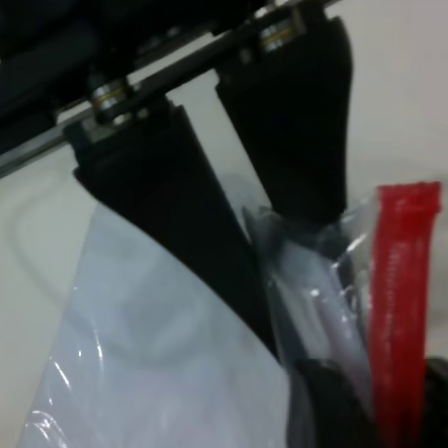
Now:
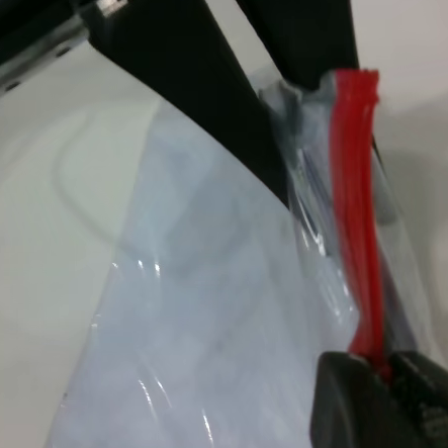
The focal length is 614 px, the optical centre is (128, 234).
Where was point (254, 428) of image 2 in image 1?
out of view
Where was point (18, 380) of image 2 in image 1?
out of view
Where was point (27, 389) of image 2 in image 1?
out of view
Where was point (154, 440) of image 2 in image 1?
out of view
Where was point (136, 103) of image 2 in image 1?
hidden
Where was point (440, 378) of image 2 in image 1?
on the gripper
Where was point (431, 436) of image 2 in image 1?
on the gripper
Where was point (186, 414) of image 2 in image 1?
out of view
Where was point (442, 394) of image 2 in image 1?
on the gripper
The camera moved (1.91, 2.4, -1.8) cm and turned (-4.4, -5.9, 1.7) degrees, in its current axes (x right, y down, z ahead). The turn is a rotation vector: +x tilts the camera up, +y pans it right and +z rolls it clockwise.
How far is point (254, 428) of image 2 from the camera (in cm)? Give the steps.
Same point in image 1: out of view, so can't triangulate
Depth by eye ~ 25.5 cm
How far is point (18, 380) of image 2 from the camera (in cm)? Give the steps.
Same point in image 1: out of view, so can't triangulate
Depth by eye ~ 31.8 cm
